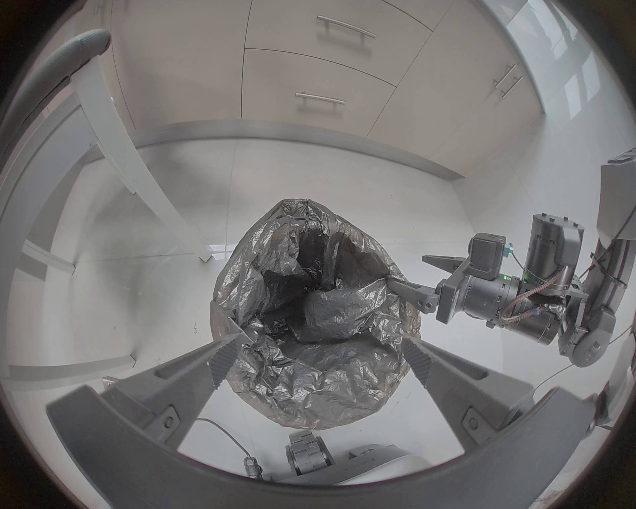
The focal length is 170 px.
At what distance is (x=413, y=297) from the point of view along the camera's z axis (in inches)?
6.63

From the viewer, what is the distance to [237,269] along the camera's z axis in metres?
0.14

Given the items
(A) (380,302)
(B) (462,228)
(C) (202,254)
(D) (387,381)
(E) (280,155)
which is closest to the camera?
(D) (387,381)

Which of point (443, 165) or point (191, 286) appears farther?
point (443, 165)

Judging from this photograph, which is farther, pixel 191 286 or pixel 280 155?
pixel 280 155

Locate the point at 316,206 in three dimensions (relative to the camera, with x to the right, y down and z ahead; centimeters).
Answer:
(-0.2, -6.1, 21.2)

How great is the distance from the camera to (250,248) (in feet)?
0.52

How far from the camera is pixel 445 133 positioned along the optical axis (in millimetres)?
531

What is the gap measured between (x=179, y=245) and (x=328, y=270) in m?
0.39

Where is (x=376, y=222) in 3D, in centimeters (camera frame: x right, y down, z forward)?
(20.5, -11.5, 57.7)

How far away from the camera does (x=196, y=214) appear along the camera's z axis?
406 millimetres

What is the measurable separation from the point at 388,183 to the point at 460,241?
1.618ft

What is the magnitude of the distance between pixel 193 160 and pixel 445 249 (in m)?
1.05

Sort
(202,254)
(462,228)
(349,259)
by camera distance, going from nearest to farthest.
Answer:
(349,259) → (202,254) → (462,228)

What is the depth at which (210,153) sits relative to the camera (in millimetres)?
485

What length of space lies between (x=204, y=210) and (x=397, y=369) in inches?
21.36

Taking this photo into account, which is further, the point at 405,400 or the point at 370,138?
the point at 370,138

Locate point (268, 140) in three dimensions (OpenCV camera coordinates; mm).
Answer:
(-193, -449, 577)

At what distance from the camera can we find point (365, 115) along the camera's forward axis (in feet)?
1.57

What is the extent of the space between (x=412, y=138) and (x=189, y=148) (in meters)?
0.88

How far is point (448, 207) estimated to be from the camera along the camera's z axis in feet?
2.61

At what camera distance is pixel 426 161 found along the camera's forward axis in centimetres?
75.0

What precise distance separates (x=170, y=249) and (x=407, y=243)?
750 mm
